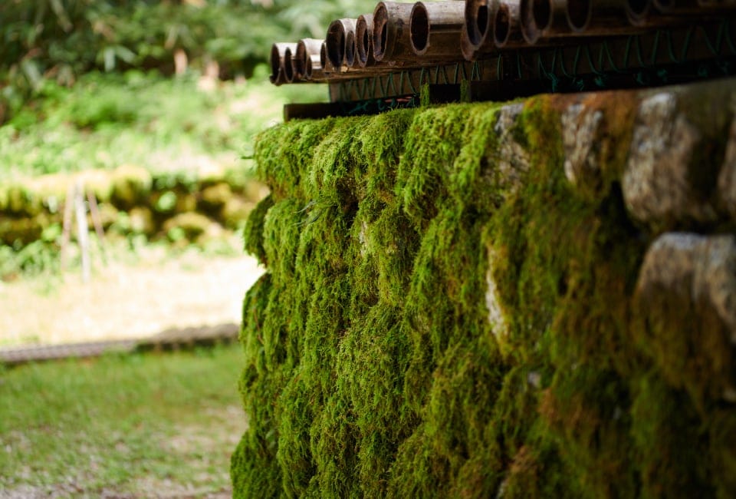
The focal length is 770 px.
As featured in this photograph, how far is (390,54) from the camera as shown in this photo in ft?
9.50

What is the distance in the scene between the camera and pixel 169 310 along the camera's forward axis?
11.1 metres

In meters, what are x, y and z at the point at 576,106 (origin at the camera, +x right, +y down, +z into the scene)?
(0.56, -0.39, 2.06)

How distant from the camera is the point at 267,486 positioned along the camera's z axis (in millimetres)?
3994

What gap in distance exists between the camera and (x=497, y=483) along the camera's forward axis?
7.83 feet

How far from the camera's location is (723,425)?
5.44ft

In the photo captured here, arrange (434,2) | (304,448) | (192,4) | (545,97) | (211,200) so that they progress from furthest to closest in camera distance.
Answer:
(192,4)
(211,200)
(304,448)
(434,2)
(545,97)

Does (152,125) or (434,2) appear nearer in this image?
(434,2)

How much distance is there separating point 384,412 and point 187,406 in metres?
5.03

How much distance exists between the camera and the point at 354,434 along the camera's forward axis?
10.8 feet

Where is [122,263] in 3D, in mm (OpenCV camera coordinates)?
(-3977, 230, 12383)

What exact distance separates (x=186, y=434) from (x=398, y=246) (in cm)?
456

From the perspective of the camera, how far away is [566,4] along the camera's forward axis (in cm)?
213

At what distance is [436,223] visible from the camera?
2.70 m

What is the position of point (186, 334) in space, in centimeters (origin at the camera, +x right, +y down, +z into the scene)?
(-232, 108, 979)

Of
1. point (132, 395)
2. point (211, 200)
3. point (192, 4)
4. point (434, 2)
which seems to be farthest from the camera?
point (192, 4)

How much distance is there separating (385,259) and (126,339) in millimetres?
7486

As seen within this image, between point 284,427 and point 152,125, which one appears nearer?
point 284,427

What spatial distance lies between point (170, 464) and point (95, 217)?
7.11 m

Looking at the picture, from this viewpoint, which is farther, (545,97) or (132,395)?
(132,395)

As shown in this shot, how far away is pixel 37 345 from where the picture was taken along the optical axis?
9.85m

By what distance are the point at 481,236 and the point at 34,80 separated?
14209 millimetres

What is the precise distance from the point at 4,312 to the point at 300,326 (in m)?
8.58
